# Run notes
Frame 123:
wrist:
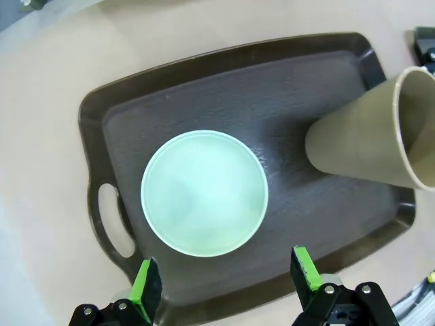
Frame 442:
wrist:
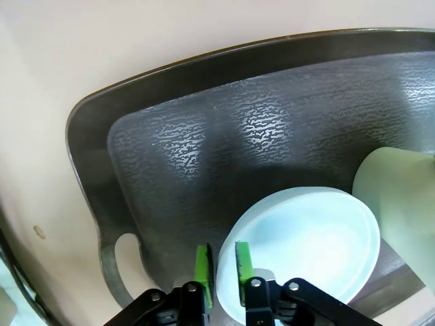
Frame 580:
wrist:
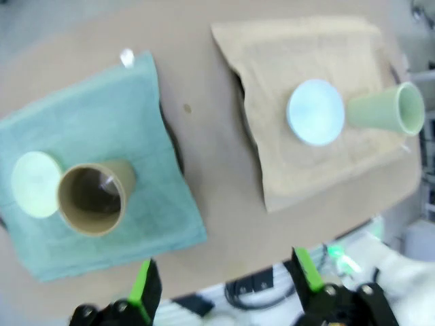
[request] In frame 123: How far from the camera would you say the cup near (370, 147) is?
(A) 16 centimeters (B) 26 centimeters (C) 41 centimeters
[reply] (A)
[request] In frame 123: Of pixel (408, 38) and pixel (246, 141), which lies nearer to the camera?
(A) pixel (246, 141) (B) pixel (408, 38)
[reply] (A)
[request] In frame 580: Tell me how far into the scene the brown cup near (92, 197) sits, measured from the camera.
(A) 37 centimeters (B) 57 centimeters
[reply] (A)
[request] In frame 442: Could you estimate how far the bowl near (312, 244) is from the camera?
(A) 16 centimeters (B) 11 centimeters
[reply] (A)
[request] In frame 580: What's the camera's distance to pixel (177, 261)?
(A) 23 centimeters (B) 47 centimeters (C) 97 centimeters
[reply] (B)
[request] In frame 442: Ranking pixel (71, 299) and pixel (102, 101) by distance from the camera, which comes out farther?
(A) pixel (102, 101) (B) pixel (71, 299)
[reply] (B)
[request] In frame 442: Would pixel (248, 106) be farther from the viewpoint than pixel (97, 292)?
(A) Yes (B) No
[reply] (B)
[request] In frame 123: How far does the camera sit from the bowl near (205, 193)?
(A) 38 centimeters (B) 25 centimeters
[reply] (B)
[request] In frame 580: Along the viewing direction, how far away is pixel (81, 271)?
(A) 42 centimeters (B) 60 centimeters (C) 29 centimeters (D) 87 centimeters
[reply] (A)
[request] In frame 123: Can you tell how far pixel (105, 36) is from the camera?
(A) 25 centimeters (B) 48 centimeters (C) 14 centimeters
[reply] (A)
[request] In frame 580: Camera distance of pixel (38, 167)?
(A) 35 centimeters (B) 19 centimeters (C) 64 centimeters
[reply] (A)
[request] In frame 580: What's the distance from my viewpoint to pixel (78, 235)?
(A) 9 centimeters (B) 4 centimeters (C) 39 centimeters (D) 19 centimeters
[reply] (C)
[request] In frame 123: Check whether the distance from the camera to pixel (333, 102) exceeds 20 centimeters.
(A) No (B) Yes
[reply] (B)
